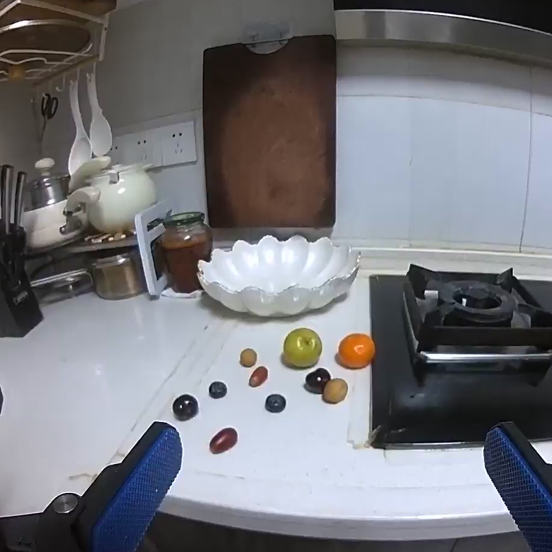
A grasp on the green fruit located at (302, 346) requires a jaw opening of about 0.047 m.
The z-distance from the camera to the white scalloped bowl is 0.712 m.
